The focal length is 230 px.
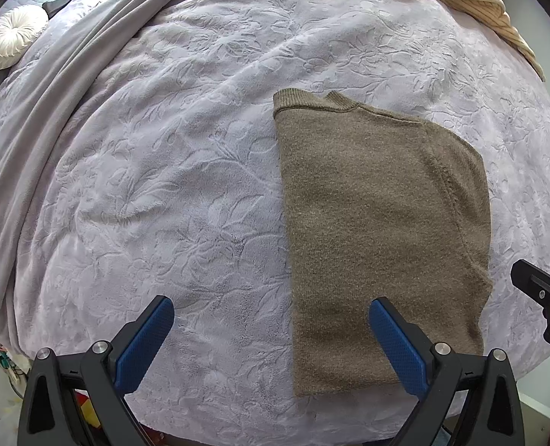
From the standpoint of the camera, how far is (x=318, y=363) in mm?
169

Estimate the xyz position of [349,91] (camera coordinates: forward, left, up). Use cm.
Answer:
(24.1, -9.1, 15.9)

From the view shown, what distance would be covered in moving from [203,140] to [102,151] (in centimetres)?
16.6

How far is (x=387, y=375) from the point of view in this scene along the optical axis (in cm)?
15.3

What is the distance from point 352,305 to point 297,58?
0.289m

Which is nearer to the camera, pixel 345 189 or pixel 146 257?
pixel 345 189

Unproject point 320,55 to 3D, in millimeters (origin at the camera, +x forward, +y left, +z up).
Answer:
(243, -60, 218)

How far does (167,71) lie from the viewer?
251mm

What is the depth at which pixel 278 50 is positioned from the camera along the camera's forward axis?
249mm

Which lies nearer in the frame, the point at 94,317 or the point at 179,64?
the point at 94,317

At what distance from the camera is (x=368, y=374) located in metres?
0.156

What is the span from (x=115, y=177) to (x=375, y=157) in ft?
0.968

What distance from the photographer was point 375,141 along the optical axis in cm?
20.1

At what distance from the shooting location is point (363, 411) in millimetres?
177

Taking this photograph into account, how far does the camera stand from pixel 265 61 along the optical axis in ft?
0.799

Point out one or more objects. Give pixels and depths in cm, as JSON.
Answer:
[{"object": "lilac embossed bedspread", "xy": [177, 183], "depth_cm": 23.0}]

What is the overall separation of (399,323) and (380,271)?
0.094 m

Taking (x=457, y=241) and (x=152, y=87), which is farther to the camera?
(x=152, y=87)
